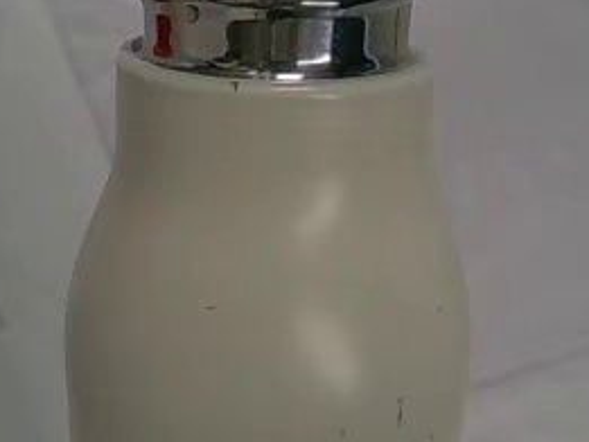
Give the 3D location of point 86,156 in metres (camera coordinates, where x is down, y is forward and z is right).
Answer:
(-0.036, 0.487, -0.116)

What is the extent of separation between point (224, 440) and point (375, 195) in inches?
1.57

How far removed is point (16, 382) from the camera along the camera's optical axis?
33.7cm

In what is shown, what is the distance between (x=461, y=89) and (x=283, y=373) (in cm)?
42.2

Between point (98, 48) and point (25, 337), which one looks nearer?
point (25, 337)

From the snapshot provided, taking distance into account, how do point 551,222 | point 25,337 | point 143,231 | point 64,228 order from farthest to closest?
1. point 551,222
2. point 64,228
3. point 25,337
4. point 143,231

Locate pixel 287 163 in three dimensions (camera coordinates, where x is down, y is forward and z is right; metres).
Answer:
(-0.008, 0.117, -0.001)

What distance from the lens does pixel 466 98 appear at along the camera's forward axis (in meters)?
0.52

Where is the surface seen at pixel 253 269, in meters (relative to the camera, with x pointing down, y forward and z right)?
(0.007, 0.119, -0.006)

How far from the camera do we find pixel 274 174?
4.63 inches

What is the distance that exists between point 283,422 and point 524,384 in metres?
0.41

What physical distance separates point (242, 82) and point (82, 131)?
15.66 inches

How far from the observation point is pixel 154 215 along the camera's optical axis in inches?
4.82

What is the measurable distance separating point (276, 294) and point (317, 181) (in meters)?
0.02

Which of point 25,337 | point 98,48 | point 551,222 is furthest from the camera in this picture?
point 98,48

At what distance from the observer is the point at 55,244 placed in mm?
412

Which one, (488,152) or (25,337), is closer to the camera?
(25,337)

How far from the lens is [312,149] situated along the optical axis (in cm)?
11.7

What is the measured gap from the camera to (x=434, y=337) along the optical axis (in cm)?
13.2

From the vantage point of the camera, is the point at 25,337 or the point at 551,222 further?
the point at 551,222

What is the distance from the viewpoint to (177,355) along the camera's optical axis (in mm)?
122

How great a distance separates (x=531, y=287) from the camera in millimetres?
508

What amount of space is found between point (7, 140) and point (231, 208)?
32.3cm
